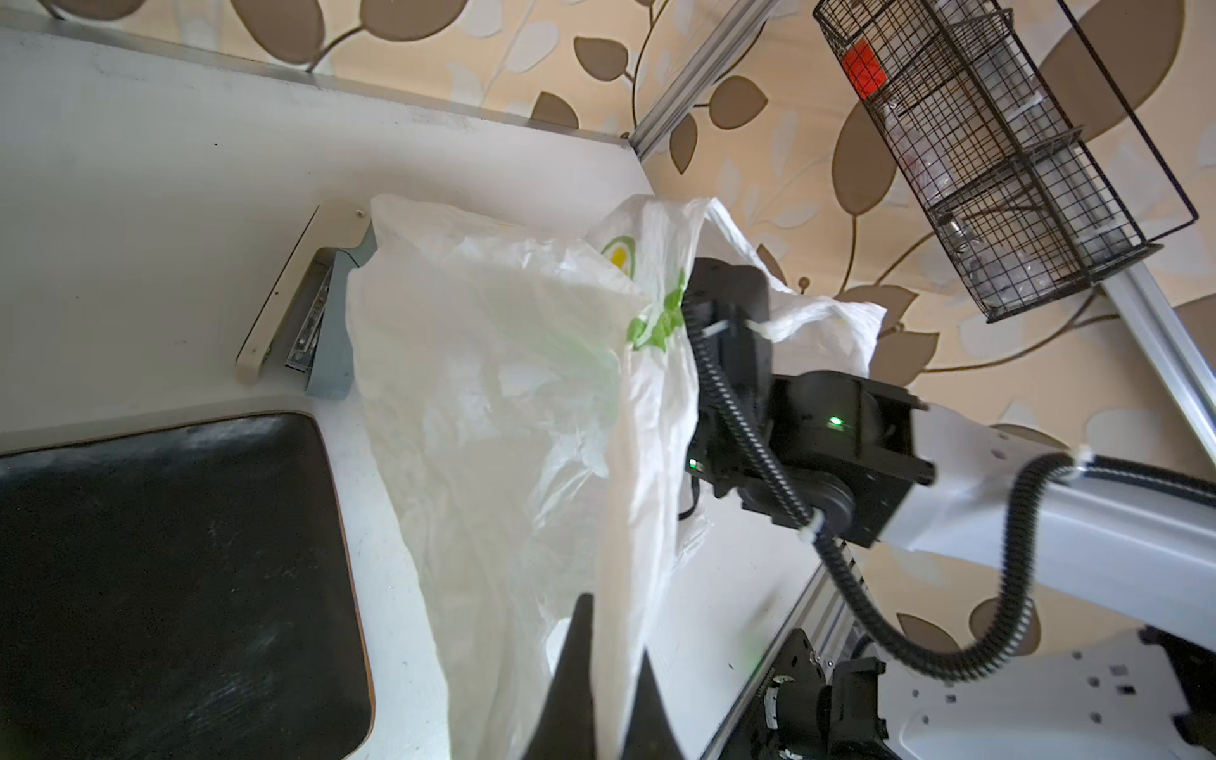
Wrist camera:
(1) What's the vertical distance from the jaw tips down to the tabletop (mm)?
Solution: I'd estimate 273 mm.
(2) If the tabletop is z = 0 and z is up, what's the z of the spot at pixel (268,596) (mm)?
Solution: Its height is 15 mm.
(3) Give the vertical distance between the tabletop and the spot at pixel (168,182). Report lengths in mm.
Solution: It's 0 mm up.
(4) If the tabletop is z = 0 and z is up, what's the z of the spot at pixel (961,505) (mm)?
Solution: Its height is 297 mm.
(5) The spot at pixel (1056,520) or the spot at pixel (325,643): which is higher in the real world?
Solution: It's the spot at pixel (1056,520).
